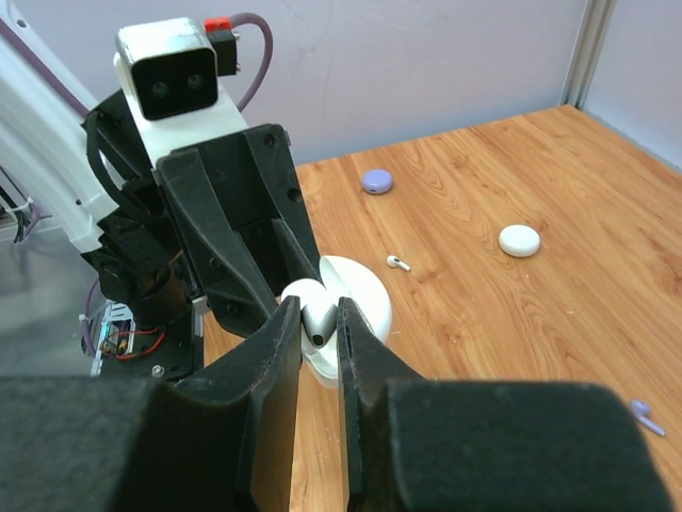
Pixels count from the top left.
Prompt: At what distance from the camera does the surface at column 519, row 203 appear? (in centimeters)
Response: 60.1 centimeters

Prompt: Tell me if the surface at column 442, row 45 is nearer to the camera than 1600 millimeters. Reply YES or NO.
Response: YES

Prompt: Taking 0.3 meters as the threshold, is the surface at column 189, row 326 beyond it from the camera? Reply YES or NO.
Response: YES

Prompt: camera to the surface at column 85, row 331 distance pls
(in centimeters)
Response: 51.2 centimeters

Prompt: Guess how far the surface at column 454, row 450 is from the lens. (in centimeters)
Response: 3.1 centimeters

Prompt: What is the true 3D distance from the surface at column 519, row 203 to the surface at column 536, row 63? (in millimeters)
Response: 329 millimeters

